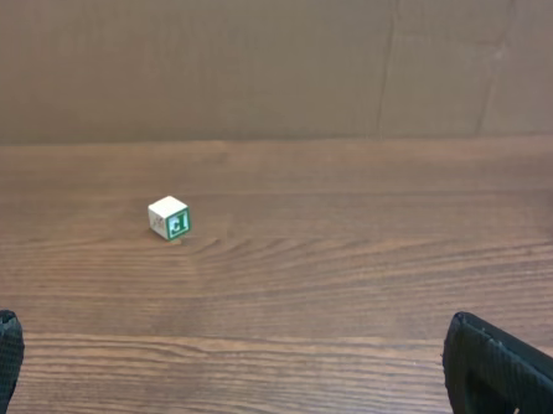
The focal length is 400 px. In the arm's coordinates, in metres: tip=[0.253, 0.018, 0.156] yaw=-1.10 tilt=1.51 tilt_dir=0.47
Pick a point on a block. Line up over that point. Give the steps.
Block: at (170, 220)
Spot straight below the gripper: below the picture
Gap right in the picture ~ -0.062 m
Gap up in the picture ~ 0.260 m
Picture right, in the arm's axes = (cos(yaw), sin(yaw)) = (cos(-1.10), sin(-1.10)) = (0.454, -0.891)
Picture up, in the arm's axes = (-sin(yaw), cos(yaw)) = (0.891, 0.454)
Move = gap right * picture right + gap up * picture up = -0.062 * (0.454, -0.891) + 0.260 * (0.891, 0.454) = (0.204, 0.173) m
Goal = tip + move = (0.253, 0.018) + (0.204, 0.173) = (0.457, 0.191) m
Distance to move = sqrt(0.204**2 + 0.173**2) = 0.267 m
Lined up before the move (within 0.02 m)? 0.267 >= 0.02, so no
